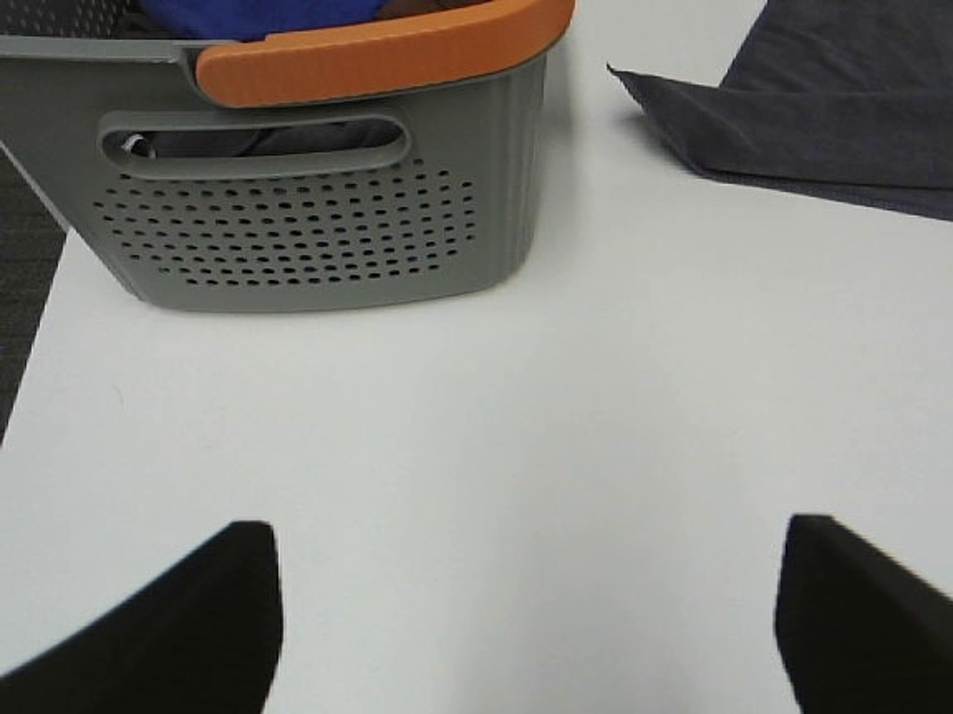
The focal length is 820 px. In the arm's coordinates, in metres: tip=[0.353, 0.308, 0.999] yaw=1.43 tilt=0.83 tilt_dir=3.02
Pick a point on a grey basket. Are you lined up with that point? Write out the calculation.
Grey basket: pixel (421, 216)
Where the gripper would land if it went straight down: (523, 707)
Gap right in the image ~ -0.050 m
Gap up in the image ~ 0.210 m
Image right, in the arm's axes = (cos(yaw), sin(yaw)) = (cos(1.43), sin(1.43)) = (0.140, 0.990)
Image up, in the arm's axes = (-sin(yaw), cos(yaw)) = (-0.990, 0.140)
Move = gap right * image right + gap up * image up = -0.050 * (0.140, 0.990) + 0.210 * (-0.990, 0.140) = (-0.215, -0.020) m
Target = tip + move = (0.353, 0.308) + (-0.215, -0.020) = (0.138, 0.288) m
Length of the move = sqrt((-0.215)**2 + (-0.020)**2) = 0.216 m
Lined up (within 0.02 m)? 0.216 >= 0.02, so no
